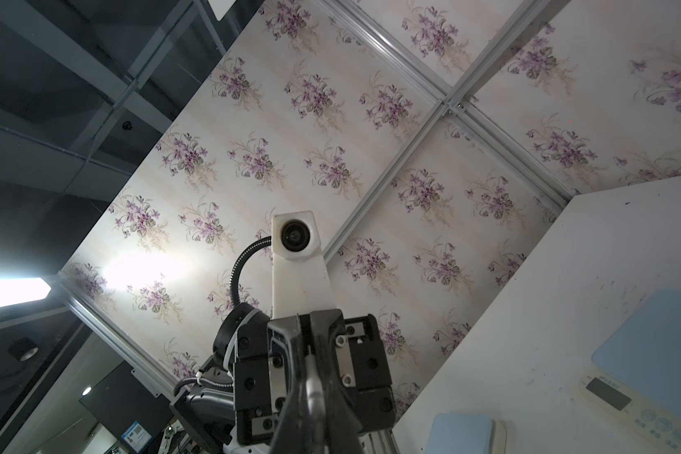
| required lateral move for the scale @ (640, 387) | right |
| the scale @ (640, 387) forward distance from tips along the tool axis (centimetres) | 15.4 |
